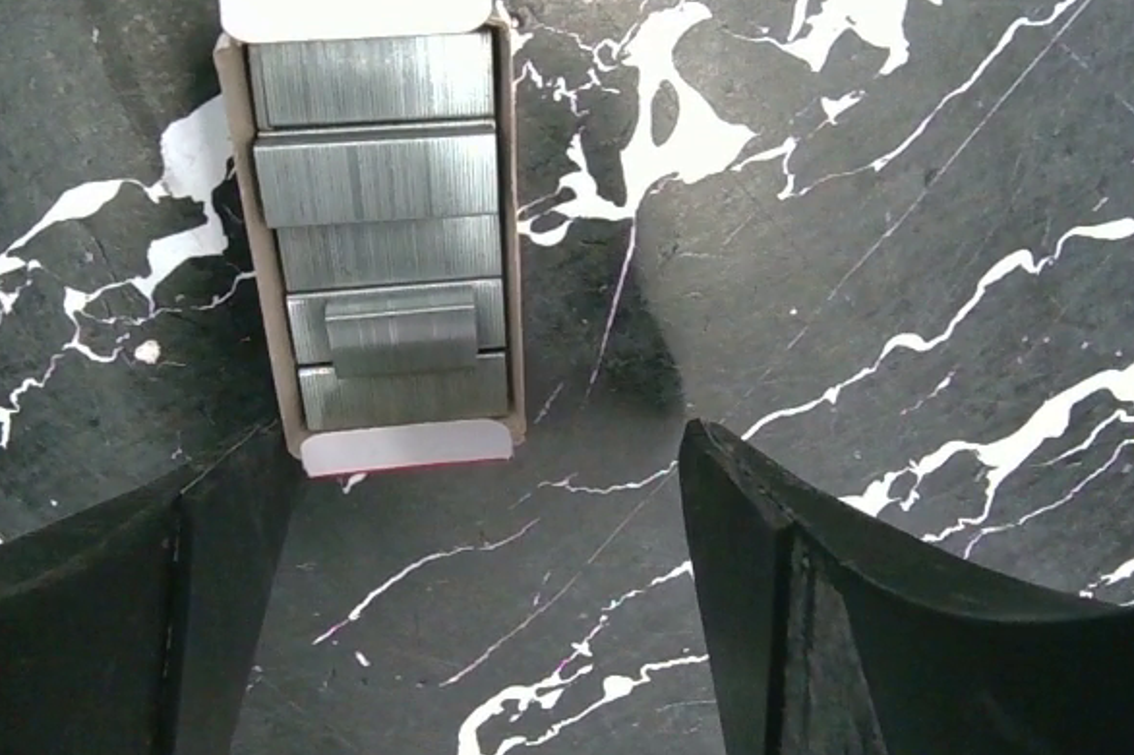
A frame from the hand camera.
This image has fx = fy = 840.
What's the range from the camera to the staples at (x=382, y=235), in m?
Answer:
0.130 meters
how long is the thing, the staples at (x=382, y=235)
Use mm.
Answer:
34 millimeters
